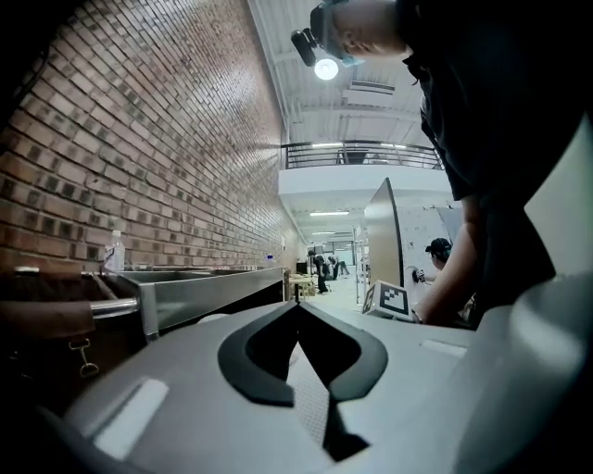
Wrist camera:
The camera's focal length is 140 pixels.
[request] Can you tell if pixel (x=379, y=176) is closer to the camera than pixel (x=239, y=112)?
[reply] no
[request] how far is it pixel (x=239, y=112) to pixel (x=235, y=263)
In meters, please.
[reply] 1.62 m
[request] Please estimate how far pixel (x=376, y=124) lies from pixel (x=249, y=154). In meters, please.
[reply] 4.98 m
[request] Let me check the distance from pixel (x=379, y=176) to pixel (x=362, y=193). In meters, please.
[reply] 0.54 m
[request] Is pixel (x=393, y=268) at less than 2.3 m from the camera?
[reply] yes
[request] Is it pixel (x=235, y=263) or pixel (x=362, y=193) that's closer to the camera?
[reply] pixel (x=235, y=263)
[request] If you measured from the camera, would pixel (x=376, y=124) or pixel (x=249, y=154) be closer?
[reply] pixel (x=249, y=154)
